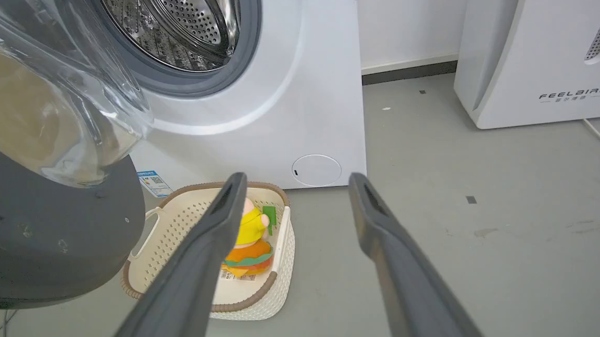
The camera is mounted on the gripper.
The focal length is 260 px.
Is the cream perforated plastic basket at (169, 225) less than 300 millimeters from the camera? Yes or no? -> no
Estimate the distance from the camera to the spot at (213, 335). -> approx. 479 millimeters
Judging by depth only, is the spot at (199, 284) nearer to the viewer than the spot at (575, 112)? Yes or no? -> yes
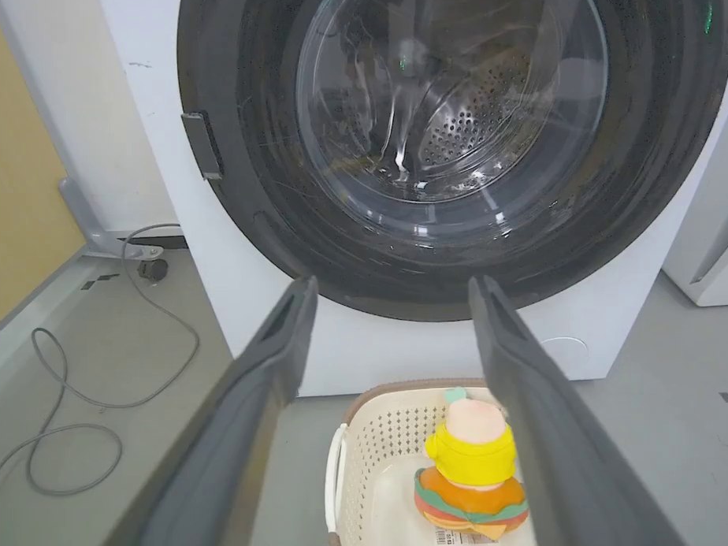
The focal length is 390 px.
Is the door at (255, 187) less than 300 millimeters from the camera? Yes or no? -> no
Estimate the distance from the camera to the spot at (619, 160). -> approx. 358 millimeters
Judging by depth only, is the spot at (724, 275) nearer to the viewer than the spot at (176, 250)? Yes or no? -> yes
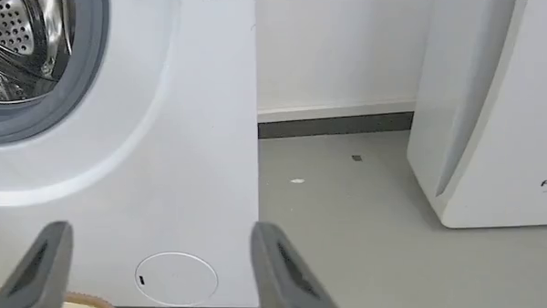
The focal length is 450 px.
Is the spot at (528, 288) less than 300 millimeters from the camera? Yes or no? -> no
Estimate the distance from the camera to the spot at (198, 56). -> approx. 423 millimeters
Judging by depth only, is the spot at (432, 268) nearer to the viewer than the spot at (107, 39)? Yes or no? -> no
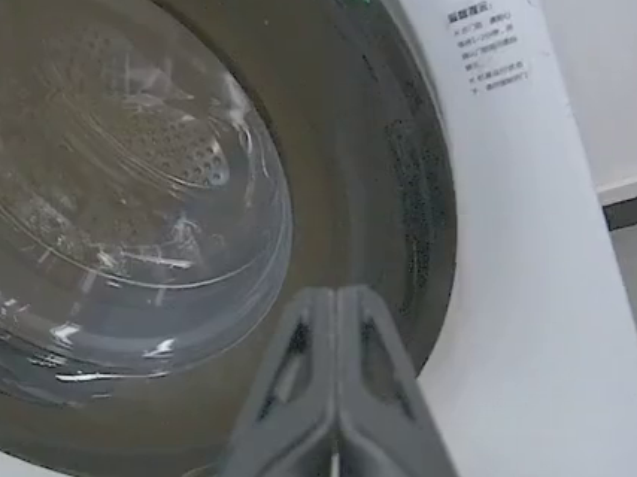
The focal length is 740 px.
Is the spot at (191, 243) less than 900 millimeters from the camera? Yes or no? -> yes
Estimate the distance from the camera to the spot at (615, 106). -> approx. 894 millimeters
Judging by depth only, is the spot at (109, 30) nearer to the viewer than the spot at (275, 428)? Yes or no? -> no
